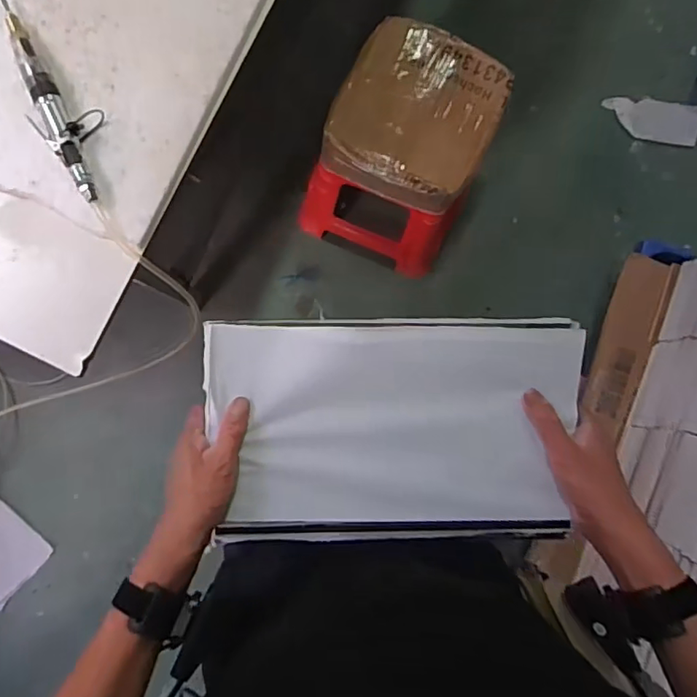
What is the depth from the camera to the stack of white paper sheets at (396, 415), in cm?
56.0
